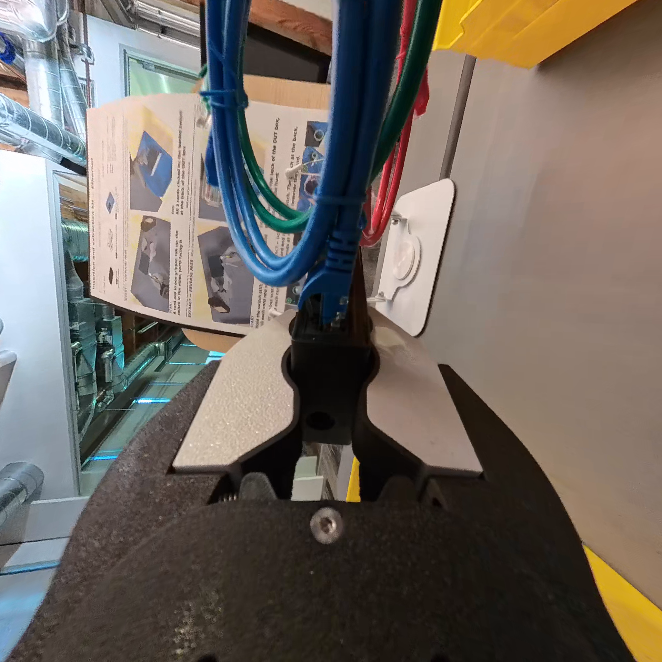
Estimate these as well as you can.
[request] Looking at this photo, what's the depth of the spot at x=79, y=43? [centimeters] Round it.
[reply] approximately 267 cm
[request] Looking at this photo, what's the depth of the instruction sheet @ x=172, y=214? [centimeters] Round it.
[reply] approximately 37 cm
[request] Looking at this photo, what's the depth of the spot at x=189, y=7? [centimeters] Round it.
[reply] approximately 208 cm
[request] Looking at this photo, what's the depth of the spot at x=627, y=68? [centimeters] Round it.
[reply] approximately 20 cm
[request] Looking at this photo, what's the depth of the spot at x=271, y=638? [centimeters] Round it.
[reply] approximately 4 cm
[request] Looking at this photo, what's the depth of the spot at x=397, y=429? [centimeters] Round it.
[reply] approximately 7 cm
